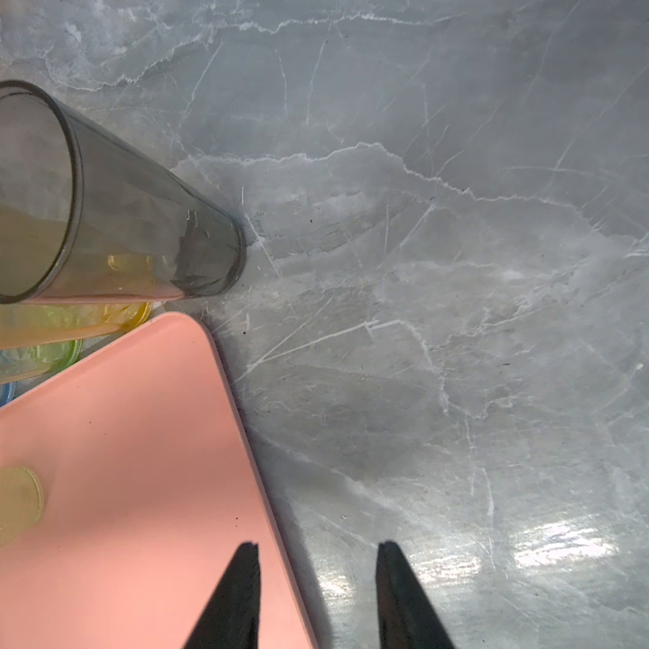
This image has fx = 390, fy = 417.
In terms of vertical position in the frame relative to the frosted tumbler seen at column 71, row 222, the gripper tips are further down.
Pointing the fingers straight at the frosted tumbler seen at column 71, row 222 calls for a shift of 10 centimeters to the left and 6 centimeters up.
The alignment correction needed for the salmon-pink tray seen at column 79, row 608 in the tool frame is 22 centimeters to the left and 26 centimeters down.
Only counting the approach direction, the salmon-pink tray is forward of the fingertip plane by 14 centimeters.
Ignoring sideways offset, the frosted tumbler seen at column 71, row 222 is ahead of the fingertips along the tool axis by 9 centimeters.
